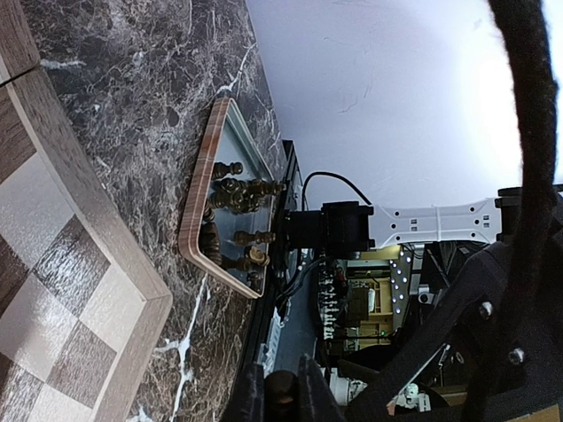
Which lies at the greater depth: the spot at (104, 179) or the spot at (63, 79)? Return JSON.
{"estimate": "spot at (104, 179)"}
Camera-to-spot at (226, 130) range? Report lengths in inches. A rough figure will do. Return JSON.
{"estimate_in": 12}
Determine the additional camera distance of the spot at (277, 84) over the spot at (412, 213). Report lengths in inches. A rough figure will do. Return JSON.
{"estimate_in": 6}
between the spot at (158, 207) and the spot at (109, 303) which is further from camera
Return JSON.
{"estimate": "spot at (158, 207)"}
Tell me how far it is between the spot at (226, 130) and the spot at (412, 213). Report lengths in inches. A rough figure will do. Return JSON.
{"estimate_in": 11}
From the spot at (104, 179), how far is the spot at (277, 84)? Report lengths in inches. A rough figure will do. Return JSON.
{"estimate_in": 18}
